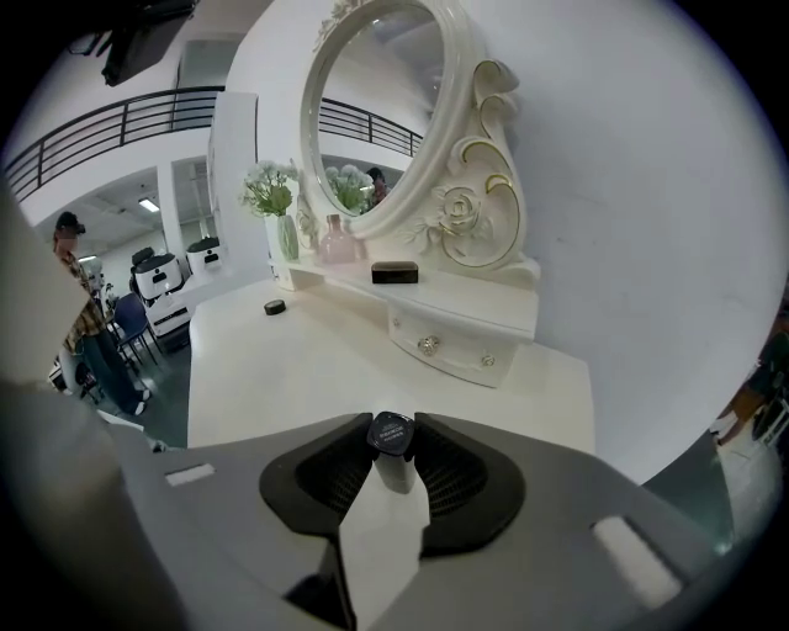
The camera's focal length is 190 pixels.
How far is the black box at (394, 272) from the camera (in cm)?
25.9
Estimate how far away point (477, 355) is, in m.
0.191
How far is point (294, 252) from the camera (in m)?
0.487
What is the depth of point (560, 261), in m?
0.213
